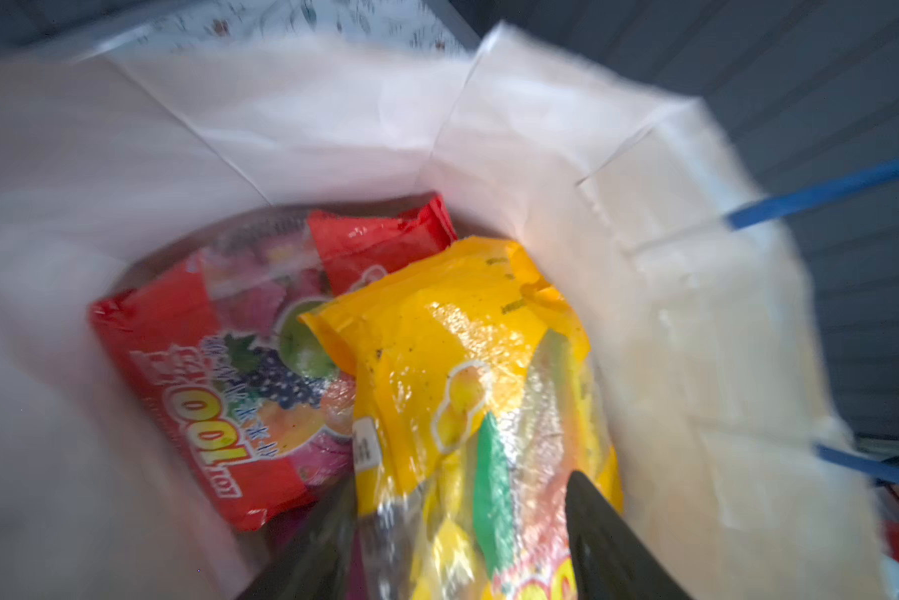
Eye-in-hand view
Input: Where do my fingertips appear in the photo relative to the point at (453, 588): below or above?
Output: above
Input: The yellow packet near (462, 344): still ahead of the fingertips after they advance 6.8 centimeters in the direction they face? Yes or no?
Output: no
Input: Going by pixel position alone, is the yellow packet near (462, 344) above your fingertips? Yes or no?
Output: yes
